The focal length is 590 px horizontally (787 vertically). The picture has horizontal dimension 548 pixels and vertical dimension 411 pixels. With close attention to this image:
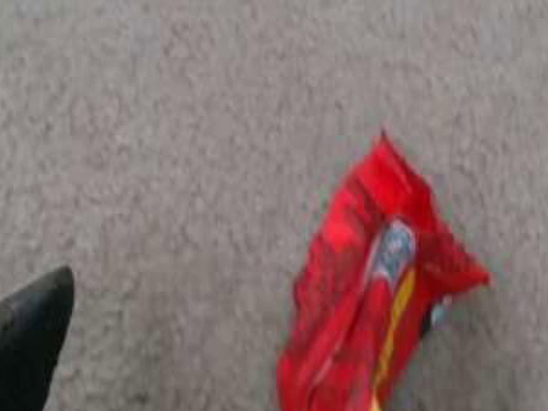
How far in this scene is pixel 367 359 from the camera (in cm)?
12.1

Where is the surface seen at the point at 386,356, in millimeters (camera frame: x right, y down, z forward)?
(25, 25, 127)

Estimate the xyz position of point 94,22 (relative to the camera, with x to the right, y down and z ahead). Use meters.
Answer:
(-0.058, -0.044, 0.194)

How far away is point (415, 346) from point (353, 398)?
3.2 cm

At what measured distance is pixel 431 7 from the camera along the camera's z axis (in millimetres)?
199

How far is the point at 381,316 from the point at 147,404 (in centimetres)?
5.9

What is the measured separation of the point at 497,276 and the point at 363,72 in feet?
0.206

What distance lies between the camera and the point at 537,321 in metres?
0.152

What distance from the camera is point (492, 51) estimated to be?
19.1cm

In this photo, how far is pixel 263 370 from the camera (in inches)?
5.75

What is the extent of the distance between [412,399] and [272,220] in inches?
2.05

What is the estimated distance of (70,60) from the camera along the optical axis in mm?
188

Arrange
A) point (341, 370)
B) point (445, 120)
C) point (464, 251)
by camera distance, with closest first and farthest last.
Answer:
point (341, 370), point (464, 251), point (445, 120)

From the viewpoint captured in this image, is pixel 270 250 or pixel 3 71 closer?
pixel 270 250

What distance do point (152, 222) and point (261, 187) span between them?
0.031m

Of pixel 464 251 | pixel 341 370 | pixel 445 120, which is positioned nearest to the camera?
pixel 341 370

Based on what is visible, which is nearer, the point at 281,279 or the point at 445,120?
the point at 281,279

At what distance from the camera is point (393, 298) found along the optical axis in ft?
0.430

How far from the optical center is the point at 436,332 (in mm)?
150

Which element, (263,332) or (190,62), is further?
(190,62)

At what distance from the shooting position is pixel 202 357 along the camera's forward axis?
147mm

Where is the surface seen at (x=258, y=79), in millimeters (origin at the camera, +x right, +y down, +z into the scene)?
(-5, -29, 185)

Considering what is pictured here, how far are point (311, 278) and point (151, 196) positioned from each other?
5.0 cm
